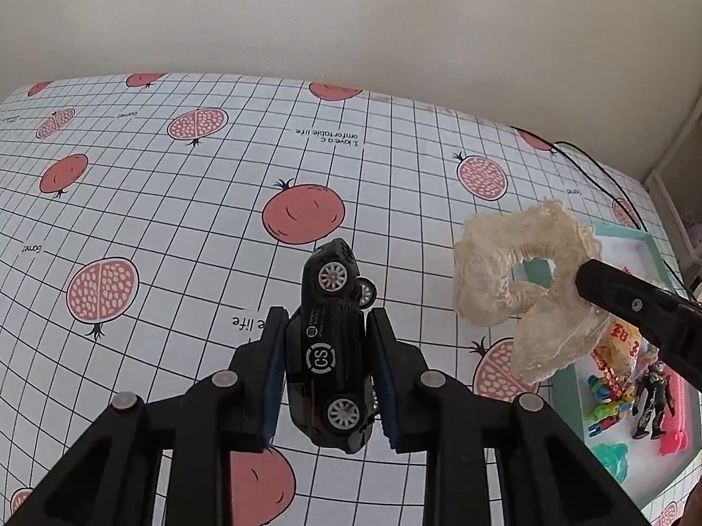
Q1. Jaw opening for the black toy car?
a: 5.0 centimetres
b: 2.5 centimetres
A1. b

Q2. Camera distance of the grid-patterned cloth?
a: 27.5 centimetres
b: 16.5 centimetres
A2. a

